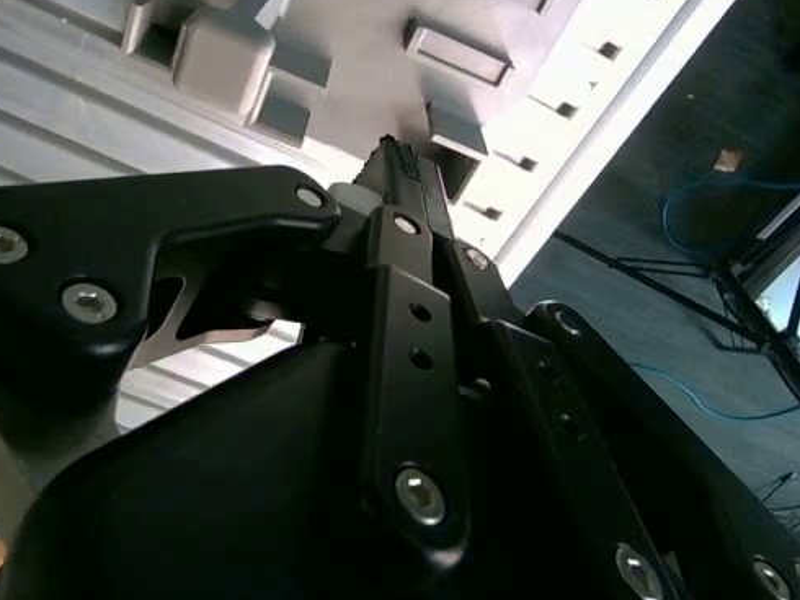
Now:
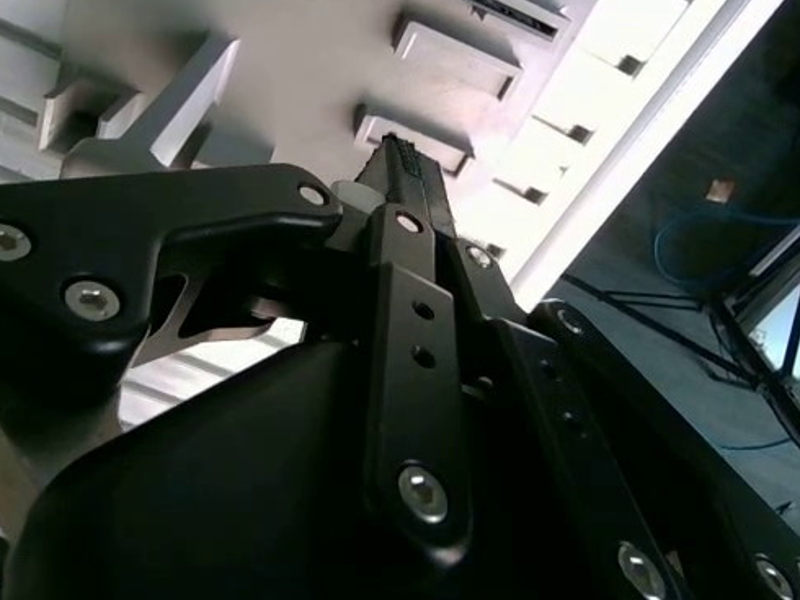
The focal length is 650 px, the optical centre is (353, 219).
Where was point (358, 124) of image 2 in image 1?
[409, 37]
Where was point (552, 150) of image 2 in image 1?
[584, 64]
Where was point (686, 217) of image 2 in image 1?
[694, 187]
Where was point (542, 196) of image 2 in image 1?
[573, 110]
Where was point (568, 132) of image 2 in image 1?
[599, 49]
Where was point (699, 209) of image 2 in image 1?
[707, 179]
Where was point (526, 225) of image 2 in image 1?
[558, 138]
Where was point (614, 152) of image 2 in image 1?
[640, 67]
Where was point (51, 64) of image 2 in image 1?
out of view
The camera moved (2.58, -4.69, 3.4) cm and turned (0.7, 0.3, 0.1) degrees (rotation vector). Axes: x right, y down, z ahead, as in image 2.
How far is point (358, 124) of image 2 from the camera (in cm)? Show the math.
In image 1: (409, 37)
Lens distortion: small
Corrected for the turn = (409, 37) rotated by (-0.7, -0.3, -0.1) degrees = (405, 46)
Disparity in y = 46 − 124 = -78 px
Pixels from centre = 46 − 219 = -173 px
Depth = (focal length × move down − pixels from centre × move ahead) / disparity = (650 × (-4.69) − (-173) × 3.4) / (-78) = (-3048.5 − (-588.2)) / (-78) = -2460.3 / (-78) = 31.5 cm
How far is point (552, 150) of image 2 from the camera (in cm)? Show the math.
In image 1: (584, 64)
Lens distortion: small
Corrected for the turn = (584, 64) rotated by (-0.7, -0.3, -0.1) degrees = (579, 72)
Disparity in y = 72 − 150 = -78 px
Pixels from centre = 72 − 219 = -147 px
Depth = (focal length × move down − pixels from centre × move ahead) / disparity = (650 × (-4.69) − (-147) × 3.4) / (-78) = (-3048.5 − (-499.8)) / (-78) = -2548.7 / (-78) = 32.7 cm
